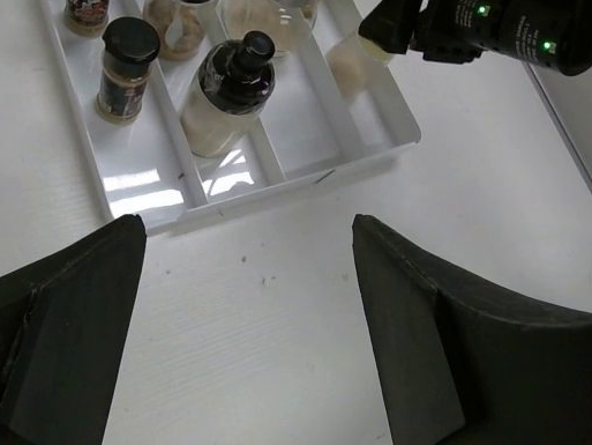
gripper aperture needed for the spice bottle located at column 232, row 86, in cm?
5.8 cm, roughly.

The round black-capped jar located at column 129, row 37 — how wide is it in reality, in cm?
About 3.5 cm across.

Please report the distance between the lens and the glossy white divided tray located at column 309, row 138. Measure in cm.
Close to 49.2 cm.

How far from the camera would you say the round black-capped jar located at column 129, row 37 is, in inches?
It's roughly 12.9 in from the lens.

